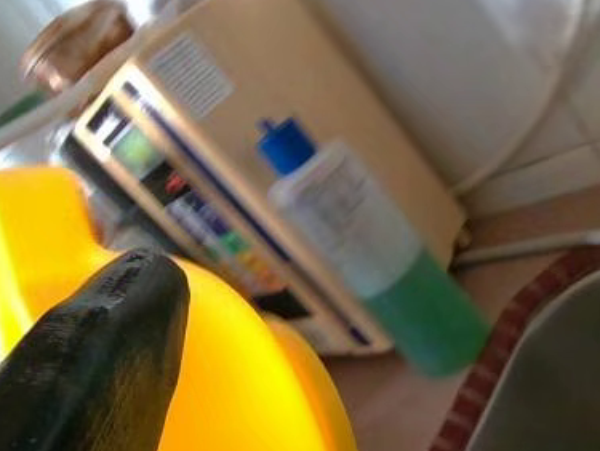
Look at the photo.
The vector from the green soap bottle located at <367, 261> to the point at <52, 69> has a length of 34 centimetres.
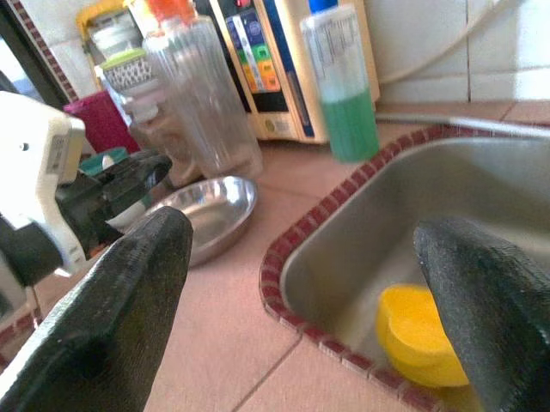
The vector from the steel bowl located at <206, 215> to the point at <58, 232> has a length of 24 centimetres.
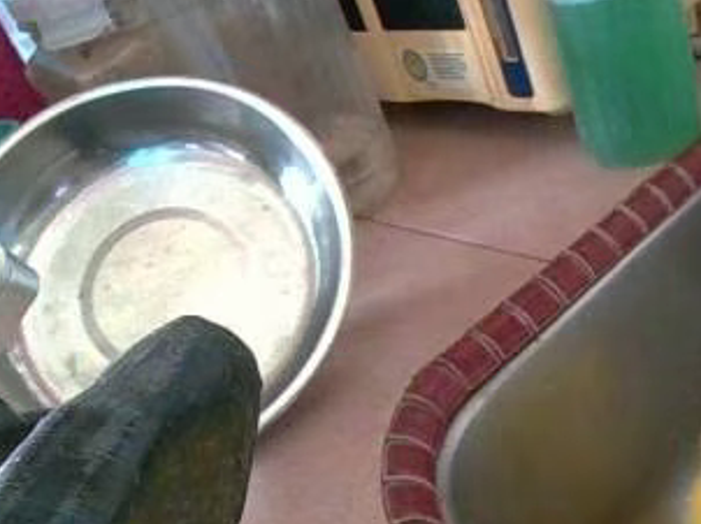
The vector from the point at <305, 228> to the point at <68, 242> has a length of 10 centimetres.
